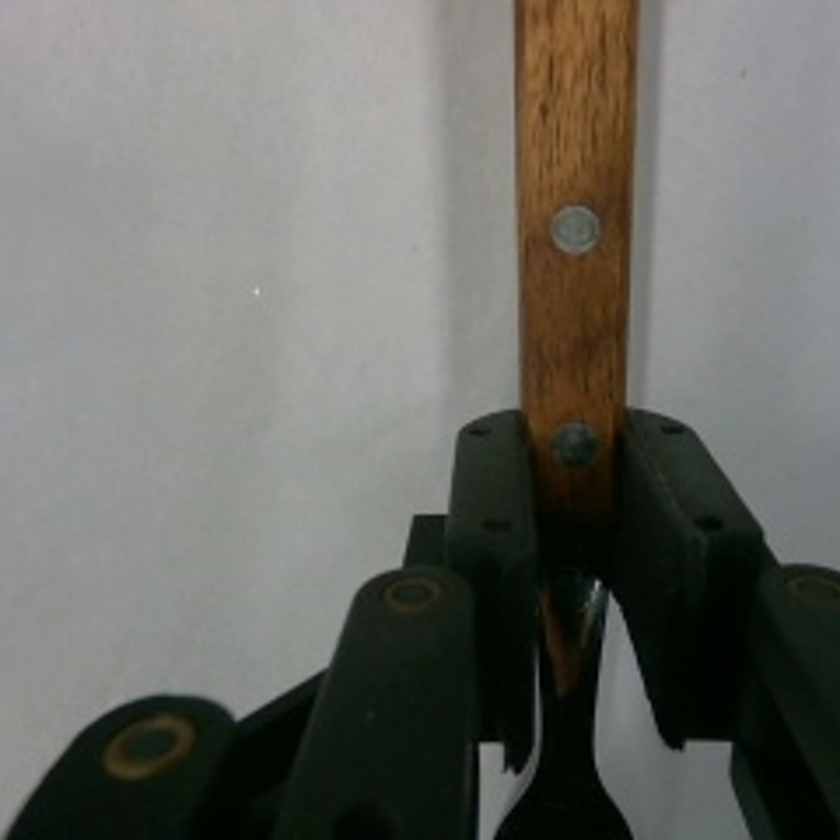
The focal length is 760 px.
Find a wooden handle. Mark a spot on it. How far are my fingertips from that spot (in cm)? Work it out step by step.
Where the fingertips would meet: pixel (571, 471), depth ≈ 11.4 cm
Wooden handle: pixel (593, 47), depth ≈ 7.5 cm
Forward = object depth − fingertip depth = 7.5 − 11.4 = -3.9 cm
Right of the fingertips ≈ -0.1 cm
Down from the fingertips ≈ -4.5 cm
Total distance = √(forward² + right² + down²) = √((-3.9)² + (-0.1)² + (-4.5)²) = 6.0 cm
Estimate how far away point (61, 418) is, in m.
0.119
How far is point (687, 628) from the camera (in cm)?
7.2
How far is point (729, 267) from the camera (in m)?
0.116
